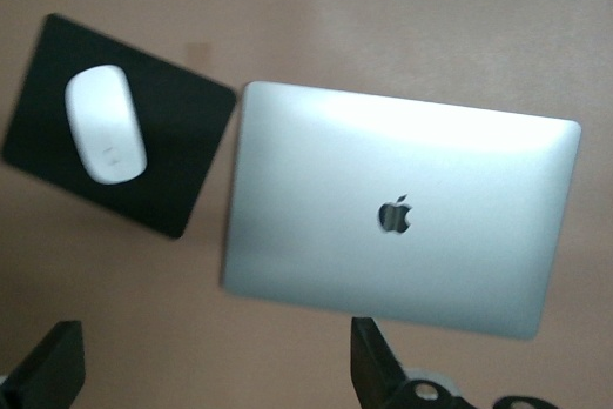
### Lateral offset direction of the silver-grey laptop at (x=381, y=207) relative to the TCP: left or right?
right

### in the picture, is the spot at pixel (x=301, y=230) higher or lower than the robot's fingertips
higher

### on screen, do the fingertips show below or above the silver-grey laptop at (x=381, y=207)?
below

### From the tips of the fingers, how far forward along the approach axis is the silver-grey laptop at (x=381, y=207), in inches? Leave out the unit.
10.4

